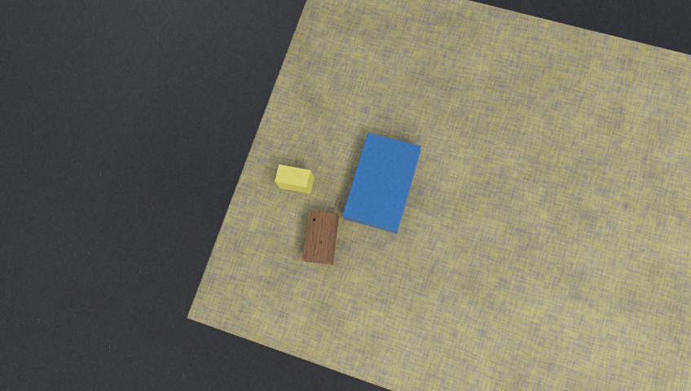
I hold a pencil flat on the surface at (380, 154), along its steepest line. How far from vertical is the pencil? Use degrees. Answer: 90
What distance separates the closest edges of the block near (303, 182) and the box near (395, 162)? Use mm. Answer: 63
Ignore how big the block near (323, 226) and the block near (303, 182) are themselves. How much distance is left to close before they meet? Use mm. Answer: 33
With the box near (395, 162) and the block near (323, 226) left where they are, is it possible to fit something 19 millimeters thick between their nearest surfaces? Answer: No
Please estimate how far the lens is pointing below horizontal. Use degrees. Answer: 76
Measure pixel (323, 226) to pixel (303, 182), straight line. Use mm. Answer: 73
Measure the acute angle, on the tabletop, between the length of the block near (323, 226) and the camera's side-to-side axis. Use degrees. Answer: 83
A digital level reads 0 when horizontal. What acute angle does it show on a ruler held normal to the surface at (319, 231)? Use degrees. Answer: 90
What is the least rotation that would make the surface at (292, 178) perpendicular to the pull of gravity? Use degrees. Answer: 0
